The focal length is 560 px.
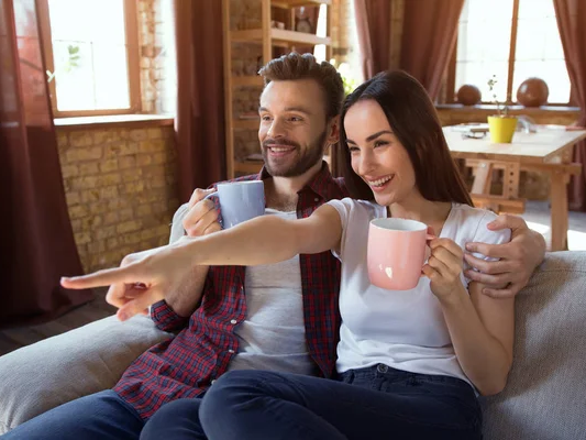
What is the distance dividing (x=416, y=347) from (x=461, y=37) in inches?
218

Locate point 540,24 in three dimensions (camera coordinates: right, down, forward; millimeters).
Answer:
(2455, -1937, 5565)

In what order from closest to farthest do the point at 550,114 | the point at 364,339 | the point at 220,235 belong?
the point at 220,235, the point at 364,339, the point at 550,114

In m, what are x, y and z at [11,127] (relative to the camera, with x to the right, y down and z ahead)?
(-1.35, -0.45, 2.71)

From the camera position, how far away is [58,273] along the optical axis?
3044mm

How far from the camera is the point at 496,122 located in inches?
129

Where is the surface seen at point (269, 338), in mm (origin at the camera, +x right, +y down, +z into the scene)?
(-56, 287, 1366)

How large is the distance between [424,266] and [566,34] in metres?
5.02

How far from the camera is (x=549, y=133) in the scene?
394 cm

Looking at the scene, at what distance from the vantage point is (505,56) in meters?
5.80

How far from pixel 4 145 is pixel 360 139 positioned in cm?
215

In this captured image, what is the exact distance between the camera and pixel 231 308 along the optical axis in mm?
1390

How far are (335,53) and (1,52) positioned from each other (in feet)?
12.7

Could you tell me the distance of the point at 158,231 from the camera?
12.7ft

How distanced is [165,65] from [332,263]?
2.79 meters

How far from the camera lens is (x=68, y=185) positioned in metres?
3.25

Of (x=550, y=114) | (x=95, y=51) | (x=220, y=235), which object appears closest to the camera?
(x=220, y=235)

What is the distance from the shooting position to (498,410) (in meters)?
1.18

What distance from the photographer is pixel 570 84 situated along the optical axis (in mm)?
5478

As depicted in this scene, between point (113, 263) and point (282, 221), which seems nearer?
point (282, 221)

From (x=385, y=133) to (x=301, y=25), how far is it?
3.64 metres

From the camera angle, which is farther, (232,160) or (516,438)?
(232,160)

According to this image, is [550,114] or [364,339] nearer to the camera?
[364,339]
